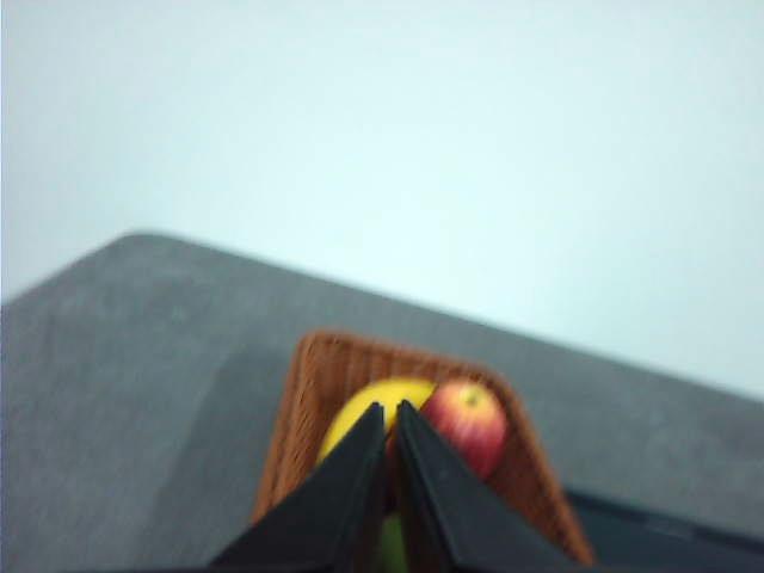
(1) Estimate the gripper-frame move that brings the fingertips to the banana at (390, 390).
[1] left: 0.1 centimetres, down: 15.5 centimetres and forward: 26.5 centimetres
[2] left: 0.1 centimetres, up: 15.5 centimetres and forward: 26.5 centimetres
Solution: 1
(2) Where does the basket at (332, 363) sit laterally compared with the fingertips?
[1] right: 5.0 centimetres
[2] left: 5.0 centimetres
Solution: 2
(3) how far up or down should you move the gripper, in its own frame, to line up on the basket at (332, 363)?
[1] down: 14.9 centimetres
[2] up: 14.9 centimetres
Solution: 1
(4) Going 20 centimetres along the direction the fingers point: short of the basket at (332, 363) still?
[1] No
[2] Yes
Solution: 2
